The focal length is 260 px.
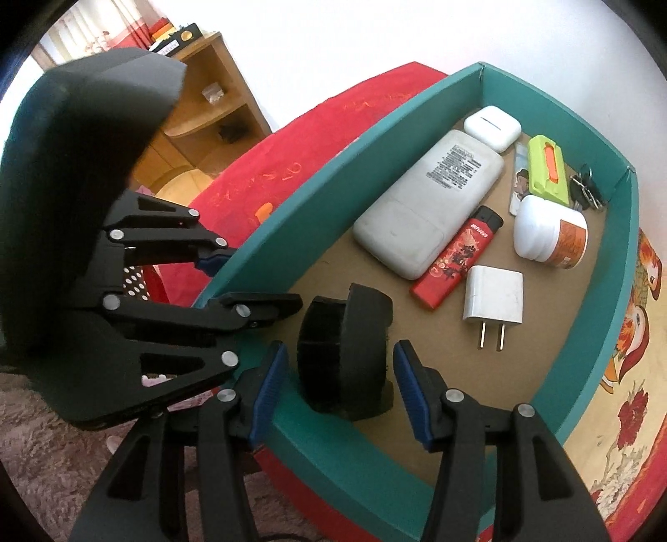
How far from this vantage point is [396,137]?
0.138 meters

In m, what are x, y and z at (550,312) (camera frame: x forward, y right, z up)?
(0.123, 0.137, -0.020)

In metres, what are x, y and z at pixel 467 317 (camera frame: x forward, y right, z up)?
(0.127, 0.071, -0.020)

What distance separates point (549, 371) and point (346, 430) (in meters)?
0.131

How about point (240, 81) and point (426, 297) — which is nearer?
point (426, 297)

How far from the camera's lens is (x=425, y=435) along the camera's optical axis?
6.6 cm

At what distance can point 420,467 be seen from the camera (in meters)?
0.116

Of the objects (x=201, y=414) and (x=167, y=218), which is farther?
(x=167, y=218)

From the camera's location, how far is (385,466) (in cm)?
11.2

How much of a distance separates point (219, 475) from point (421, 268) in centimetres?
13.2

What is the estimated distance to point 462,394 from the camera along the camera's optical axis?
7.4 cm

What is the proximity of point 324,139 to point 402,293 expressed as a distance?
0.152m

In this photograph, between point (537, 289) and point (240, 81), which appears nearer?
point (537, 289)

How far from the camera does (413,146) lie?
0.508ft

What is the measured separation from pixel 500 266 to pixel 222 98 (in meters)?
1.272

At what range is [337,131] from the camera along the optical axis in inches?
8.12

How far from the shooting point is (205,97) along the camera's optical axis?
85.6cm

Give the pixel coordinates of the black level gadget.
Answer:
(346,355)
